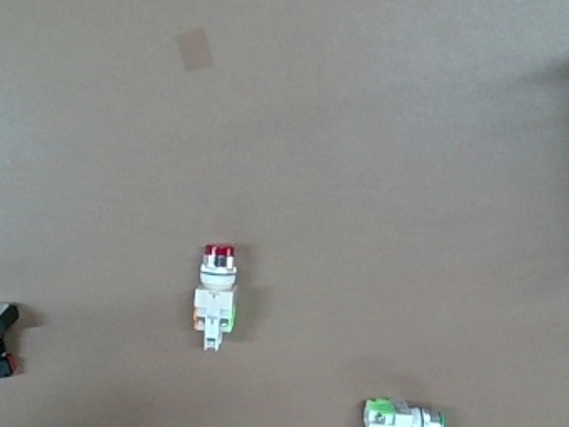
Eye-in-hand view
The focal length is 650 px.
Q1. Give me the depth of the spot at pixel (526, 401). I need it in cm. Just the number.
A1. 53.8

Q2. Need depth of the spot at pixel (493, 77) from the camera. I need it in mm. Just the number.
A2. 522

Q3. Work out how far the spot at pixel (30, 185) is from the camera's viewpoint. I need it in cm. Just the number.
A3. 53.5

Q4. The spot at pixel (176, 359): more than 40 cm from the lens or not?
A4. yes

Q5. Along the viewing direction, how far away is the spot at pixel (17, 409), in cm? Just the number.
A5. 54.8

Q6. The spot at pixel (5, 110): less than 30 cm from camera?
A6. no

